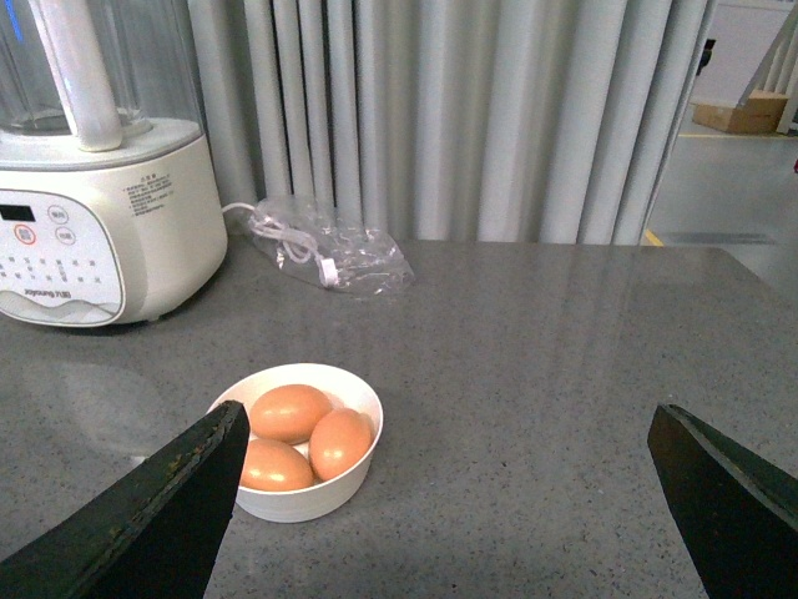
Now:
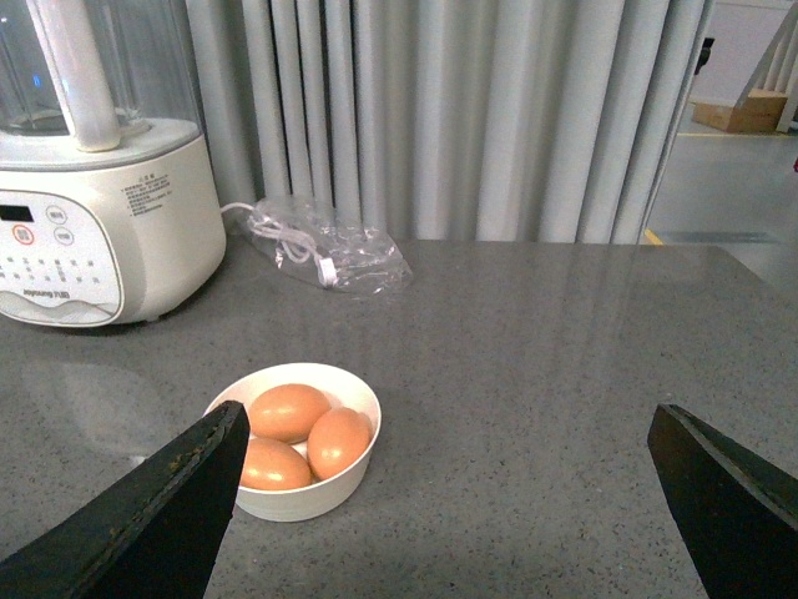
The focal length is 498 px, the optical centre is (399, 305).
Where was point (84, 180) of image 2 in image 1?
[86, 179]
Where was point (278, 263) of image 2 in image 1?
[279, 264]
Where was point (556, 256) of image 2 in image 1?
[557, 257]
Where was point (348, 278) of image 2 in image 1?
[349, 279]
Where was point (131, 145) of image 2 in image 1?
[133, 145]
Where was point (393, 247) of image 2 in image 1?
[394, 248]
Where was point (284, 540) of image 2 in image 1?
[286, 541]
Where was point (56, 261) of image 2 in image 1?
[58, 261]
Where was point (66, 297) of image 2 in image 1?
[67, 297]
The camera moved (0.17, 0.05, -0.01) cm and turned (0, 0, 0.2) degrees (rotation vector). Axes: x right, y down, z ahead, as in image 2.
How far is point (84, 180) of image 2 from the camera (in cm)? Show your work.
In image 1: (86, 179)
Lens distortion: small
With the camera's turn undone = (86, 179) rotated by (0, 0, -0.2) degrees = (86, 180)
Shift in x = 86 − 84 = 2 px, too small to triangulate
Estimated depth ≈ 41.8 cm
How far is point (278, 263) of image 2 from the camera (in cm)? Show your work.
In image 1: (279, 264)
Lens distortion: small
With the camera's turn undone = (279, 264) rotated by (0, 0, -0.2) degrees = (279, 264)
Shift in x = 279 − 278 = 1 px, too small to triangulate
Estimated depth ≈ 65.2 cm
